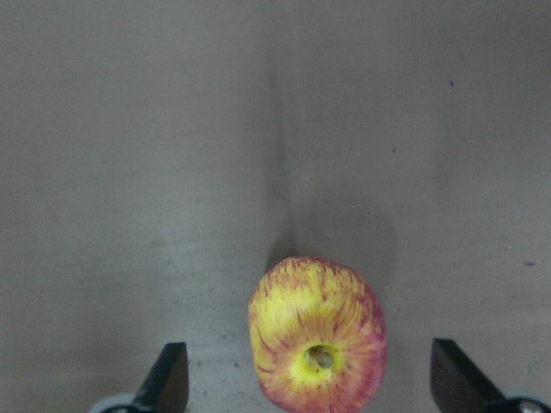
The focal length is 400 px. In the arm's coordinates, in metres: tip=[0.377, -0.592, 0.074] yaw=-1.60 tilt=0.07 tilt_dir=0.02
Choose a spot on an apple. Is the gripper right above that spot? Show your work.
Apple: at (318, 331)
Going straight down, the gripper lands at: (305, 344)
Offset right in the picture ≈ 0.006 m
Offset up in the picture ≈ 0.005 m
Picture right, in the arm's axes = (cos(yaw), sin(yaw)) = (cos(-1.60), sin(-1.60)) = (-0.029, -1.000)
Picture up, in the arm's axes = (-sin(yaw), cos(yaw)) = (1.000, -0.029)
Move = offset right * picture right + offset up * picture up = 0.006 * (-0.029, -1.000) + 0.005 * (1.000, -0.029) = (0.005, -0.006) m
New position = tip + move = (0.377, -0.592) + (0.005, -0.006) = (0.382, -0.598) m
Distance to move = sqrt(0.005^2 + (-0.006)^2) = 0.008 m
Lined up (within 0.02 m)? 0.008 < 0.02, so yes
